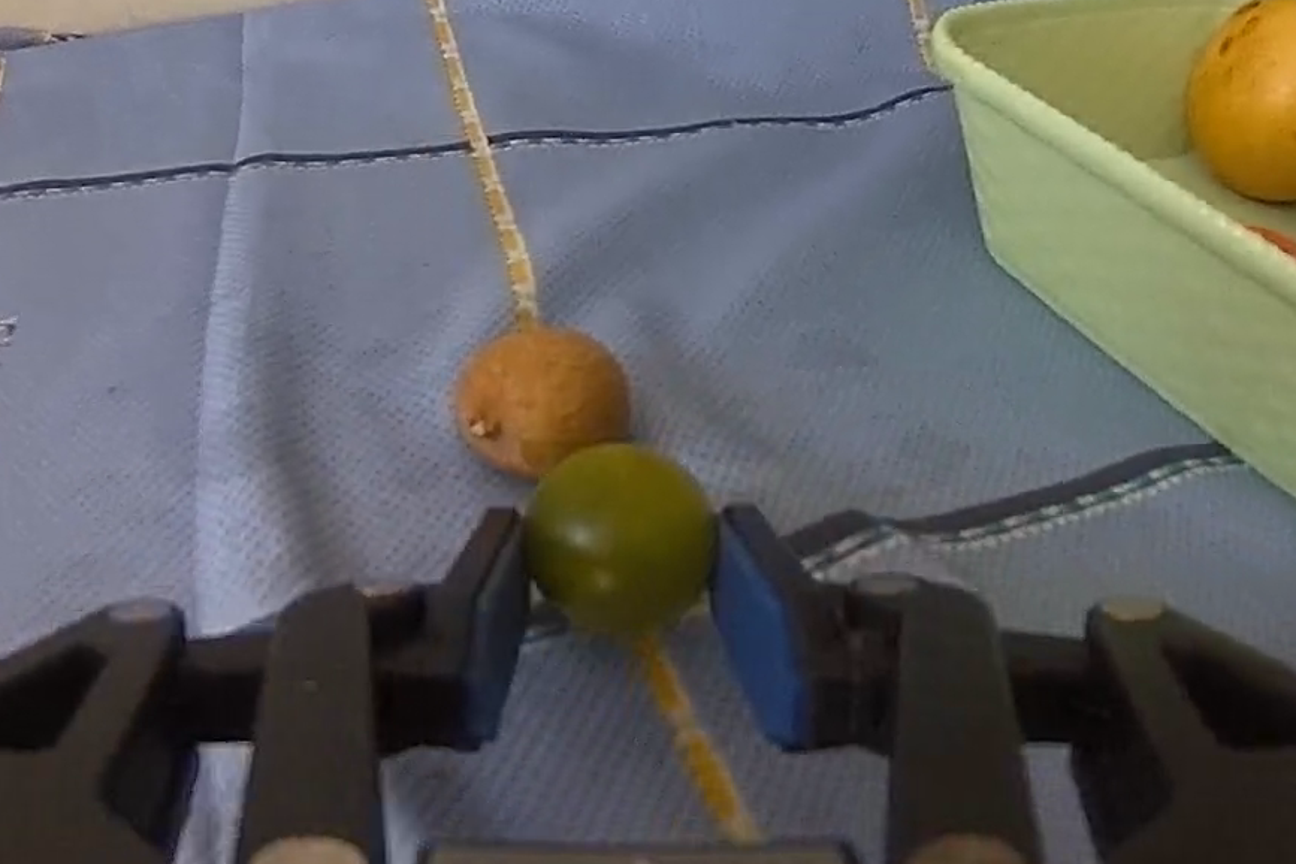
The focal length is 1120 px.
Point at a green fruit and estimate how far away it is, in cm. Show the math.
Location: (616, 538)
Edges: (620, 443), (620, 640)
Size in the image = 640 - 443 = 197 px
True size ≈ 2.7 cm
Distance = focal length × true size / size in the image = 1120 × 2.7 / 197 = 15.4 cm
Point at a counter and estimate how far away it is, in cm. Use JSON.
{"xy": [85, 296], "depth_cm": 22.9}
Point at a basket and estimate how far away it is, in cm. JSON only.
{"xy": [1208, 296], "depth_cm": 19.2}
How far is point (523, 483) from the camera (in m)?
0.190
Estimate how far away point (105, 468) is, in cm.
18.5
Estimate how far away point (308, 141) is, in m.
0.297
